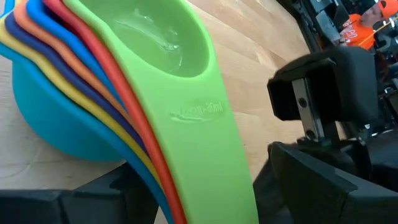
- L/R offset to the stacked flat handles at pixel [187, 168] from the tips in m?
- 0.014 meters to the left
